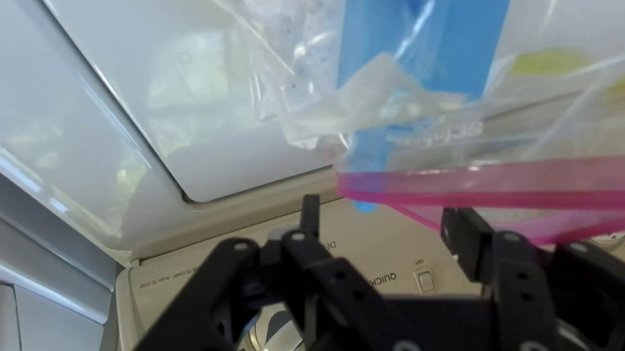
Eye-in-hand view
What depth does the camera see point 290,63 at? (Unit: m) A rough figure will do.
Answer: 0.22 meters
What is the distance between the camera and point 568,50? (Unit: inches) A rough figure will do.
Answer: 11 inches
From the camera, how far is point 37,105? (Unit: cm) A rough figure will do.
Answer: 20 centimeters
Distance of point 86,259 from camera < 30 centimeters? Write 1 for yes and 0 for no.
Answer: 0
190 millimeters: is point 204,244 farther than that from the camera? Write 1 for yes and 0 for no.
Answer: 1
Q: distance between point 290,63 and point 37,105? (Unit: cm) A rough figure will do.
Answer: 14 centimeters
